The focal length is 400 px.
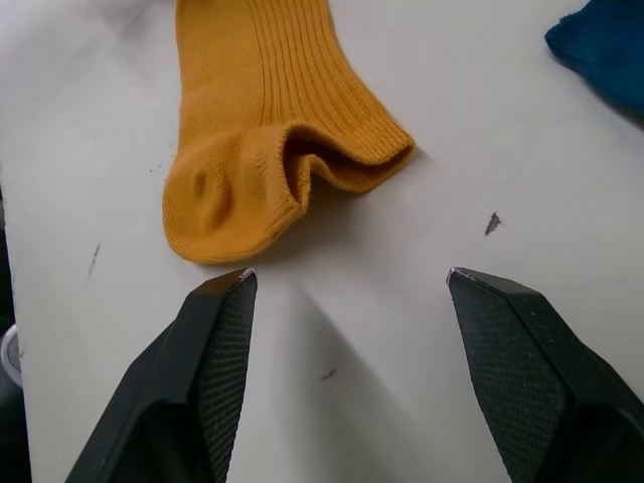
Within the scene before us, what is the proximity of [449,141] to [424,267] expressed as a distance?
0.04 metres

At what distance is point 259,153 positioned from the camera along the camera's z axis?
0.403 ft

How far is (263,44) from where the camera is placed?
17.6 cm

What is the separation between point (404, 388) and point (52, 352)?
0.13 m

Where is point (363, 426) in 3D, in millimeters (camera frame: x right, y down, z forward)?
(11, 44, 96)

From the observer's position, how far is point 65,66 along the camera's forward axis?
252 millimetres

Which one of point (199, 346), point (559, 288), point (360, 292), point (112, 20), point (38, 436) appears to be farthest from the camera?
point (112, 20)

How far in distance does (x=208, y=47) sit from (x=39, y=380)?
0.534 feet

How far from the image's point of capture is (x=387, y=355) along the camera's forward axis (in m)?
0.10

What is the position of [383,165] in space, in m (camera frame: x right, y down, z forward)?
(0.021, -0.025, 0.126)

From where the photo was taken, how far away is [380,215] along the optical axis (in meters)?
0.12

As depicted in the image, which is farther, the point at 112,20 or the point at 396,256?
the point at 112,20

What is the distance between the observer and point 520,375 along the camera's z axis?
68 millimetres

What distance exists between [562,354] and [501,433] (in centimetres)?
2.3

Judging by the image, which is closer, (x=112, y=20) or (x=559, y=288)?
(x=559, y=288)

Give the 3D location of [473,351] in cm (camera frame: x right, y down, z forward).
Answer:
(3.6, 2.5, 9.0)

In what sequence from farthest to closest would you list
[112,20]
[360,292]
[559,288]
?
[112,20] → [360,292] → [559,288]

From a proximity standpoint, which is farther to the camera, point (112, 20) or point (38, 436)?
point (112, 20)

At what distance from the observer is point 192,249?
0.14 meters

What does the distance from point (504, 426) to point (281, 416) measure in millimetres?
55

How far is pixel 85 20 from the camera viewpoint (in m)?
0.27

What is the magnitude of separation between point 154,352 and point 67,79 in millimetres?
249

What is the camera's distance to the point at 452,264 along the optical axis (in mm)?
105
